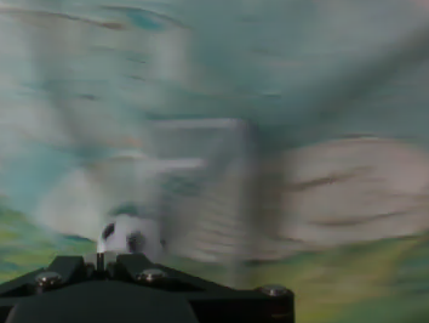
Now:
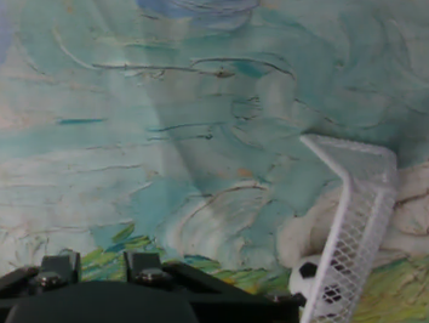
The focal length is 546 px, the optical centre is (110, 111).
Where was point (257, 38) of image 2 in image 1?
out of view
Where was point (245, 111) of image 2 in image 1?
[135, 69]
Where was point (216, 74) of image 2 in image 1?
[105, 25]
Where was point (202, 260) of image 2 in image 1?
[83, 241]
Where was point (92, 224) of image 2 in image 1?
out of view
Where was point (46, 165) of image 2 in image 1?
out of view
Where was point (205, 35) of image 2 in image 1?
out of view
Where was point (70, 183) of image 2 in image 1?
out of view
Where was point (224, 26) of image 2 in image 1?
out of view
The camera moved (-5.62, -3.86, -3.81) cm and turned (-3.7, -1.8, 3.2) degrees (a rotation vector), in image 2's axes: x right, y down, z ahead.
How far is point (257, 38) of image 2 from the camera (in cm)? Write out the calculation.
Same point in image 1: out of view, so can't triangulate
Depth by eye ≈ 29.5 cm
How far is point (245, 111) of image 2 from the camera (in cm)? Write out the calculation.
Same point in image 1: (135, 69)
Lens distortion: small
Corrected for the turn = (135, 69) rotated by (3.7, 1.8, -3.2) degrees = (149, 31)
Parallax in x = 149 − 245 = -96 px
Pixels from centre = 149 − 110 = 39 px
Depth = (focal length × move right − pixels from centre × move ahead) ÷ parallax = (546 × (-5.62) − 39 × (-3.81)) ÷ (-96) = (-3068.52 − (-148.59)) ÷ (-96) = -2919.93 ÷ (-96) = 30.4 cm
